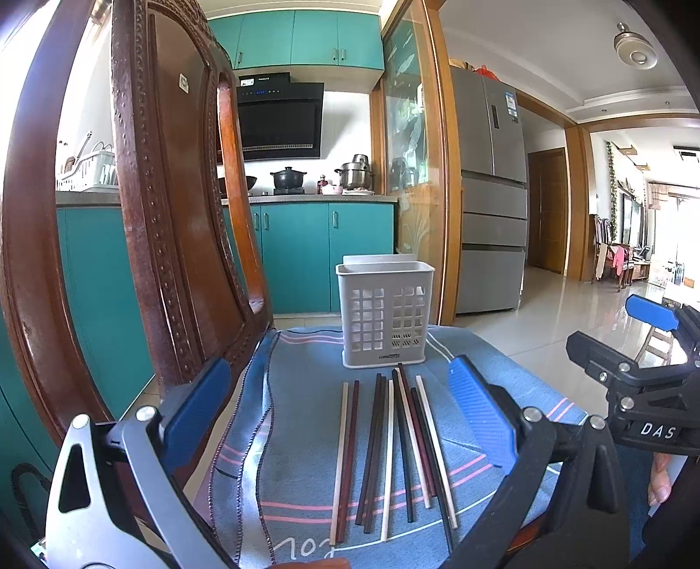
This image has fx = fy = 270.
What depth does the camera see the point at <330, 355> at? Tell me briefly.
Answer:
That's 0.45 m.
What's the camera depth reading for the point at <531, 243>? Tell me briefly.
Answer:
I'd estimate 3.78 m.
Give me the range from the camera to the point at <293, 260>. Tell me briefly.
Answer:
Close to 1.67 m.
